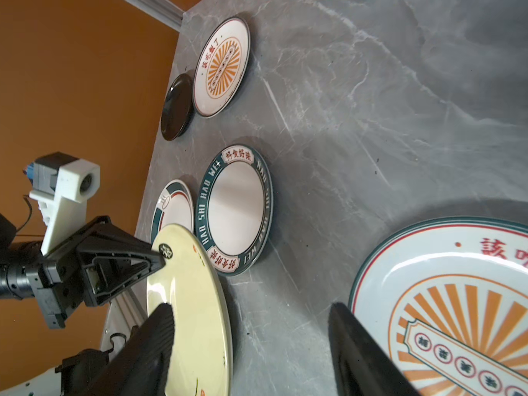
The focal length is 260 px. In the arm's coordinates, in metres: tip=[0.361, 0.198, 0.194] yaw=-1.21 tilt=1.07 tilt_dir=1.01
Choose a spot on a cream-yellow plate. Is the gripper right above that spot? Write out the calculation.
Cream-yellow plate: at (185, 285)
Spot straight below the gripper: (413, 287)
Error right in the picture ≈ -0.144 m
Error up in the picture ≈ -0.002 m
Picture right, in the arm's axes = (cos(yaw), sin(yaw)) = (cos(-1.21), sin(-1.21)) = (0.353, -0.936)
Picture up, in the arm's axes = (-sin(yaw), cos(yaw)) = (0.936, 0.353)
Move = error right × picture right + error up × picture up = -0.144 × (0.353, -0.936) + (-0.002) × (0.936, 0.353) = (-0.053, 0.134) m
Target = tip + move = (0.361, 0.198) + (-0.053, 0.134) = (0.308, 0.332) m
Distance to move = √((-0.053)² + 0.134²) = 0.144 m
Lined up (within 0.02 m)? 0.144 ≥ 0.02, so no
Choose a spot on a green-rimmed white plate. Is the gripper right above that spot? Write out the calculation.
Green-rimmed white plate: at (233, 211)
Spot straight below the gripper: (413, 287)
Error right in the picture ≈ -0.233 m
Error up in the picture ≈ 0.085 m
Picture right, in the arm's axes = (cos(yaw), sin(yaw)) = (cos(-1.21), sin(-1.21)) = (0.353, -0.936)
Picture up, in the arm's axes = (-sin(yaw), cos(yaw)) = (0.936, 0.353)
Move = error right × picture right + error up × picture up = -0.233 × (0.353, -0.936) + 0.085 × (0.936, 0.353) = (-0.003, 0.248) m
Target = tip + move = (0.361, 0.198) + (-0.003, 0.248) = (0.358, 0.446) m
Distance to move = √((-0.003)² + 0.248²) = 0.248 m
Lined up (within 0.02 m)? 0.248 ≥ 0.02, so no
